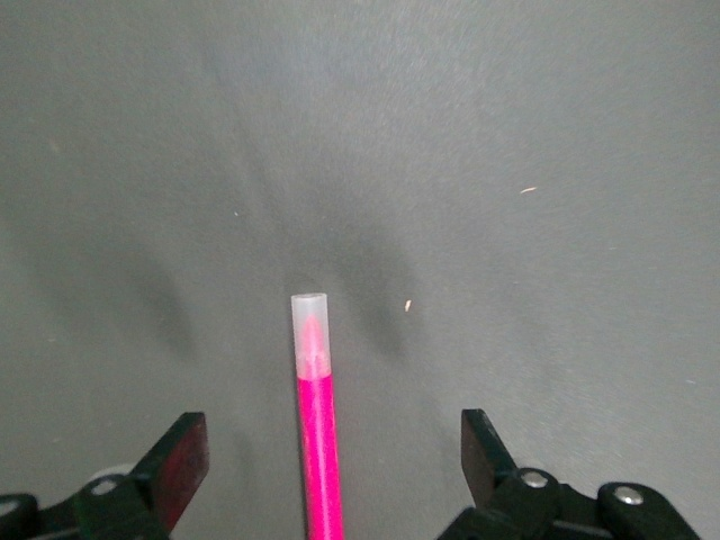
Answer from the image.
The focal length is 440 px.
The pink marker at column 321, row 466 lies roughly 1.5 in from the fingertips.
